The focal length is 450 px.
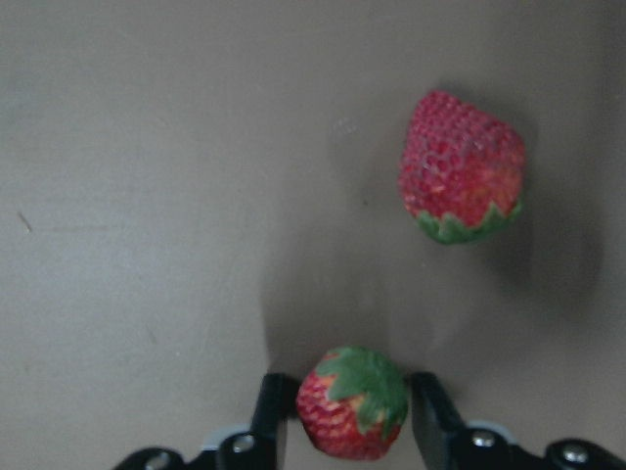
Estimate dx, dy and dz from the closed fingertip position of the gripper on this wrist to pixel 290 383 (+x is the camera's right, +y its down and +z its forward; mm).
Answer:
(-20, -9, -10)

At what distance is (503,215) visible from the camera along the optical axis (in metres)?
0.11

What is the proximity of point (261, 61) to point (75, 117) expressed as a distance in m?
0.06

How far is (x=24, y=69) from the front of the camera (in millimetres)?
124

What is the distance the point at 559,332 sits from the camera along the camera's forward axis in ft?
0.48

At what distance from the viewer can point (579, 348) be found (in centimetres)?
14.8

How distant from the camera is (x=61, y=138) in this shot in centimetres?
12.9

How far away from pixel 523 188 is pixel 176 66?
105 mm

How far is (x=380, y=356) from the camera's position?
13.6 cm

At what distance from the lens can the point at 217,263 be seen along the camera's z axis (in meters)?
0.14

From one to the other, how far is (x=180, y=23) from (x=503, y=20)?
87 millimetres

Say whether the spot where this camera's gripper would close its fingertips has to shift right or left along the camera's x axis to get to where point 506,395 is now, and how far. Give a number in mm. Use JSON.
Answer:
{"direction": "right", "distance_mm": 52}

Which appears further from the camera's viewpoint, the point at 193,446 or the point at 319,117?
the point at 193,446

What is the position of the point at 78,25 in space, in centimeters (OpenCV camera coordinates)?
(-6.3, -5.6, 12.1)

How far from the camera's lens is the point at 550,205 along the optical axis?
0.14 meters

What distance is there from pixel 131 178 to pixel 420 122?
82 millimetres

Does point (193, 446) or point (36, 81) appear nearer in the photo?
point (36, 81)

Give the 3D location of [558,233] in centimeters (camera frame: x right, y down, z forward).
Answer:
(7.5, -0.1, 13.8)

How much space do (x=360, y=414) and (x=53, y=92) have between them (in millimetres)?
122

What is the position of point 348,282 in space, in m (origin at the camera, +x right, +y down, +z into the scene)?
(0.011, 0.014, 0.141)

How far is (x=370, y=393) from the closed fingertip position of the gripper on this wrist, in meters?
0.04

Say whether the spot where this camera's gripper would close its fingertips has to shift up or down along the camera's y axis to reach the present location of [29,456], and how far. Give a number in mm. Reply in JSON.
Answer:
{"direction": "down", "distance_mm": 19}

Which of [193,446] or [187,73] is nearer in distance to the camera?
[187,73]

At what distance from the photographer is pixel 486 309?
0.474 feet

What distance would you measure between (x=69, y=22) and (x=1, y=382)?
11.5cm
